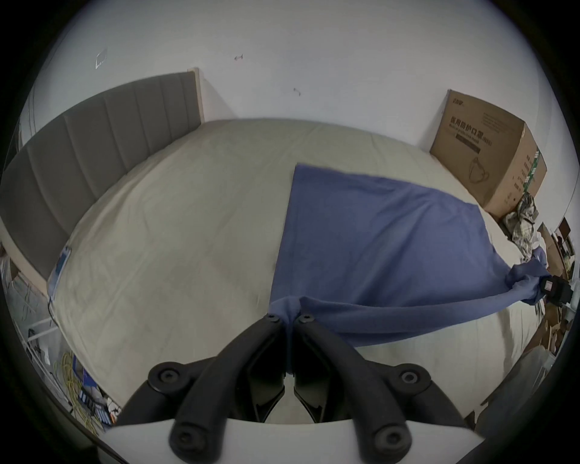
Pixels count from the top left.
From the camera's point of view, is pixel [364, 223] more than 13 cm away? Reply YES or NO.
YES

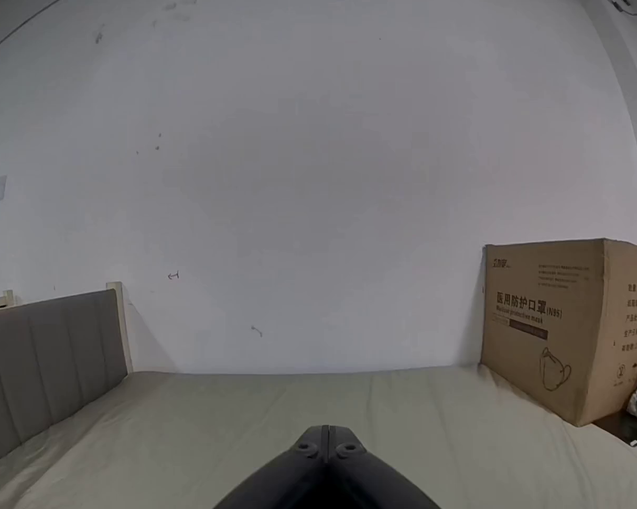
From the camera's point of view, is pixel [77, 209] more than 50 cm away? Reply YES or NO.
YES

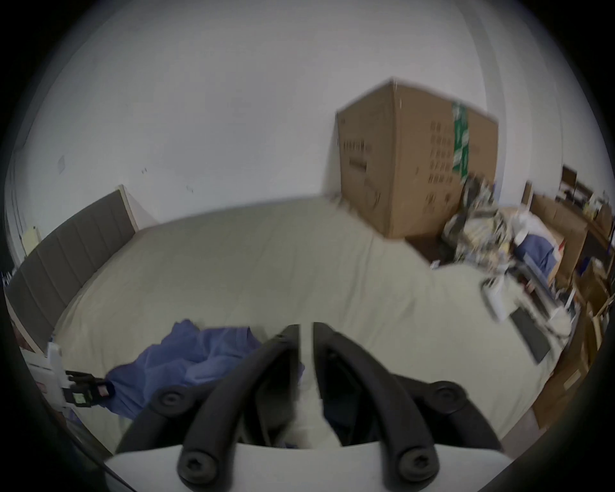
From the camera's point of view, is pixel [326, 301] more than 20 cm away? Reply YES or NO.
YES

